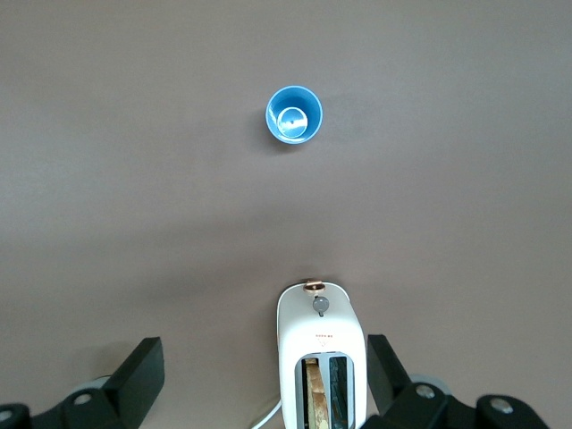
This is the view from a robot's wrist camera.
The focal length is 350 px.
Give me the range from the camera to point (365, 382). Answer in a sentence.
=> Point (365, 382) is at a depth of 499 mm.
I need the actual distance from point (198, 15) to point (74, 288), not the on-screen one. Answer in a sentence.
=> Measured in 3D, the distance from point (198, 15) to point (74, 288) is 547 mm.
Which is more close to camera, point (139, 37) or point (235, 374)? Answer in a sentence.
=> Of point (139, 37) and point (235, 374), the lower depth value goes to point (139, 37).
